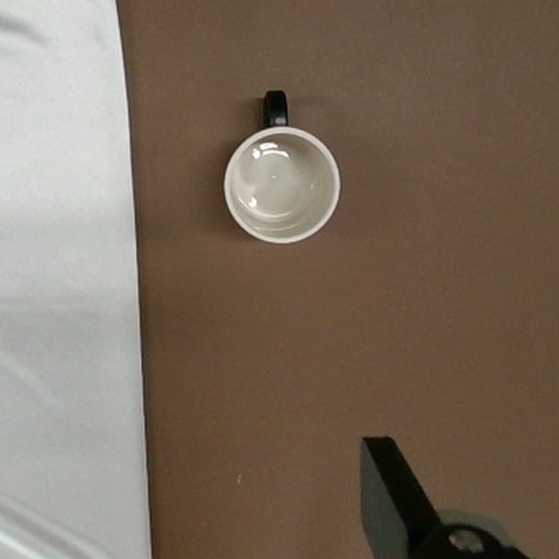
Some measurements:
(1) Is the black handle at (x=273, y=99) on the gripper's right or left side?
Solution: For the black handle at (x=273, y=99), it's right.
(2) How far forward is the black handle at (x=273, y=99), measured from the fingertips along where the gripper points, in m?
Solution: 0.405 meters or so.
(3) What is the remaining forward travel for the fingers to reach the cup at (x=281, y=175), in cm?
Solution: 44.0 centimeters more.
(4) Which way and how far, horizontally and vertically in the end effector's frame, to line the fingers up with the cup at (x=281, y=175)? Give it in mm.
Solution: You'd move 75 millimeters to the right and 49 millimeters up.
